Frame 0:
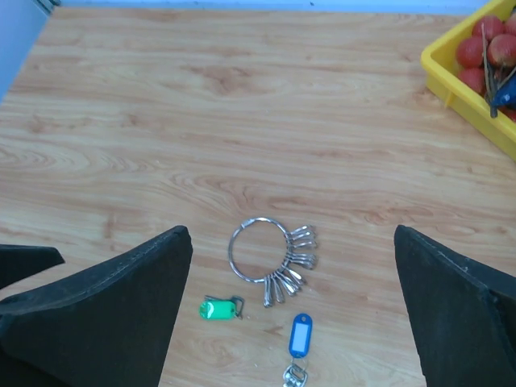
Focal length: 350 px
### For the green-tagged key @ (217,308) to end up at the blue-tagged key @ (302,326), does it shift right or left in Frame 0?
Right

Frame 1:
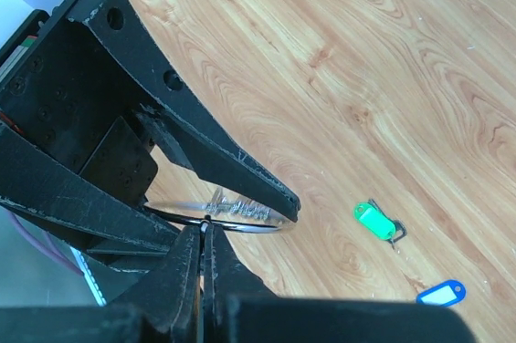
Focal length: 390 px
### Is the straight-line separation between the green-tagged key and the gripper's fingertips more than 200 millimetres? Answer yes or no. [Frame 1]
Yes

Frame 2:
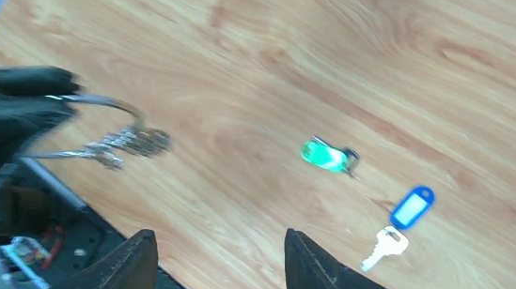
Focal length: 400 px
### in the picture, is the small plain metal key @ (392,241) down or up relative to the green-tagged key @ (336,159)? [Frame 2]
Down

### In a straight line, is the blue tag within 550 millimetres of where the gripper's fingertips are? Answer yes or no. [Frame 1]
Yes

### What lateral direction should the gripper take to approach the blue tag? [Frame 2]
Right

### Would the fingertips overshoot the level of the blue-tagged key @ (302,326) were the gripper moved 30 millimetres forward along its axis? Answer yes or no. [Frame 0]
No

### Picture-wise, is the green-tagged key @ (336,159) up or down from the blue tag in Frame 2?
Up

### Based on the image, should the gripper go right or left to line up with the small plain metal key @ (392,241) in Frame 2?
Right

